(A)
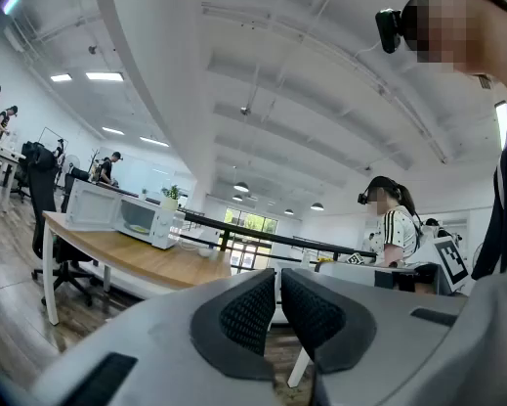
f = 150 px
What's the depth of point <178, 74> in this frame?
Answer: Looks like 5.4 feet.
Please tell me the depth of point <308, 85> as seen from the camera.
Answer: 7.0 feet, roughly.
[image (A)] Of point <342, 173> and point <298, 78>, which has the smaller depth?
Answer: Point <298, 78> is closer.
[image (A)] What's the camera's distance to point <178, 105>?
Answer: About 6.9 feet from the camera.
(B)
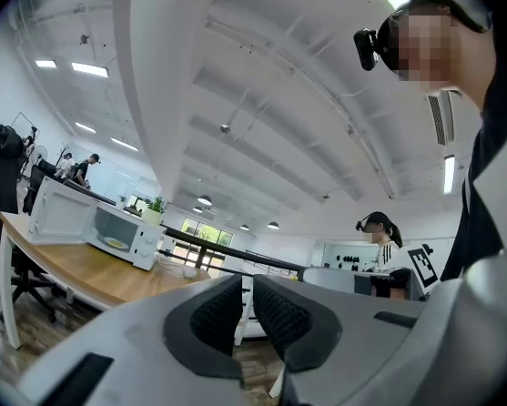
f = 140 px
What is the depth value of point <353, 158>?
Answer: 9.5 feet or so.
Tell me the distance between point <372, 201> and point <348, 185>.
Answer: About 4.5 feet, straight-line.
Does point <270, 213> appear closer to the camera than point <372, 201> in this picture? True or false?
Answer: false
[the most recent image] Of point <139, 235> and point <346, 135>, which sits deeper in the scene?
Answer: It would be point <346, 135>.
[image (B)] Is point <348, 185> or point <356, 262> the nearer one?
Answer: Point <348, 185>, by the look of it.
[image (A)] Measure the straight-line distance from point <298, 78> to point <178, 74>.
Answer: It comes to 6.5 feet.
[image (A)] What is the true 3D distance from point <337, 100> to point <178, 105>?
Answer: My estimate is 9.5 feet.
